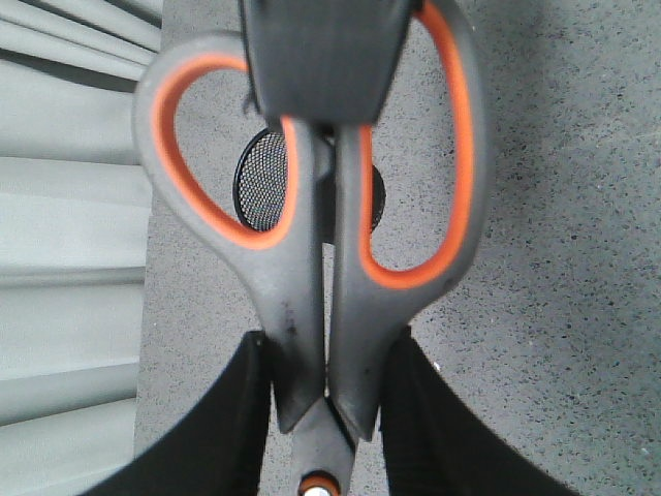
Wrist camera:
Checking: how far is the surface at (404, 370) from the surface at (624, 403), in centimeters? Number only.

28.0

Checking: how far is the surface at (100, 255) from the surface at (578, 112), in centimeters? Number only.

50.7

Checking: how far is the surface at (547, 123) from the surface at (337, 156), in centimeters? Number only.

30.4

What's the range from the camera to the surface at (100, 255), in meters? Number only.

0.588

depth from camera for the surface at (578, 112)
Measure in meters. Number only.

0.345

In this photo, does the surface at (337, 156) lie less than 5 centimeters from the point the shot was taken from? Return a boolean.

False

